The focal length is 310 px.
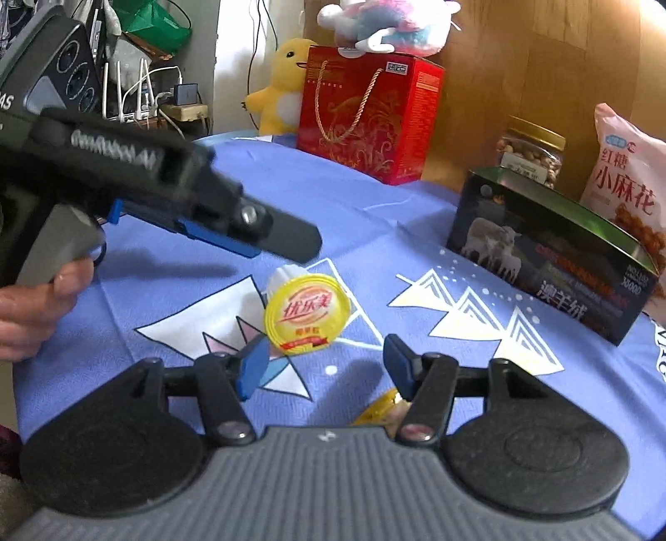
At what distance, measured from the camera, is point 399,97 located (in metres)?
0.365

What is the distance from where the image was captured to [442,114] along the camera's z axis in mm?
452

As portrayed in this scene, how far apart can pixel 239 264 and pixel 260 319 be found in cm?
6.3

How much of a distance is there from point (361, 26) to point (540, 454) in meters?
0.480

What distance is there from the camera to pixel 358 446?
0.053 metres

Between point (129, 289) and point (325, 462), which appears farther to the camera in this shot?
point (129, 289)

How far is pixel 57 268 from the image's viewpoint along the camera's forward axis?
101mm

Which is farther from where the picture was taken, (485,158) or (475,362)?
(485,158)

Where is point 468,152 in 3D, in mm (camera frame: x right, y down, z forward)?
(235, -187, 444)

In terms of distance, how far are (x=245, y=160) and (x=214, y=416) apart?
41.1cm

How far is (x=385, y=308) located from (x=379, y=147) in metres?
0.297

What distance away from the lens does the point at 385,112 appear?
0.390 meters

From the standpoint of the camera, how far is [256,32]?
0.616 m

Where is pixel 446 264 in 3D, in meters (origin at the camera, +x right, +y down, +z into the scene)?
(0.108, -0.003, 0.261)

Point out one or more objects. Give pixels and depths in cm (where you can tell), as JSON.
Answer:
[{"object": "blue tablecloth", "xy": [167, 300], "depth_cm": 19.0}, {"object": "dark open box", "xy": [554, 254], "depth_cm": 20.3}, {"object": "pink snack bag", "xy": [629, 183]}]

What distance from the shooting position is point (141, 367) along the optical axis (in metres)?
0.077

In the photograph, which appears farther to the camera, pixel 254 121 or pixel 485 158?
pixel 254 121

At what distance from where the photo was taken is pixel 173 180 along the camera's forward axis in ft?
0.242
